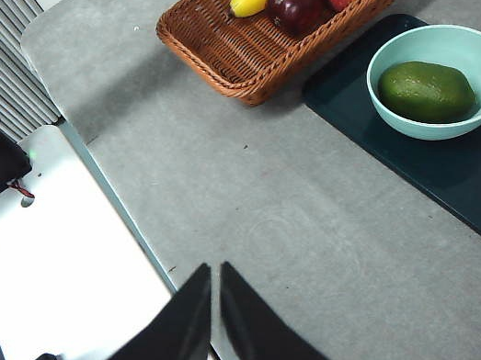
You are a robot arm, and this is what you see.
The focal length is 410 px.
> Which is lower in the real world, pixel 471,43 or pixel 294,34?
Pixel 294,34
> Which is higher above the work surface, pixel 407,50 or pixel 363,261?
Pixel 407,50
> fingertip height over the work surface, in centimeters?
26.5cm
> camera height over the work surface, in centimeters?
38.2cm
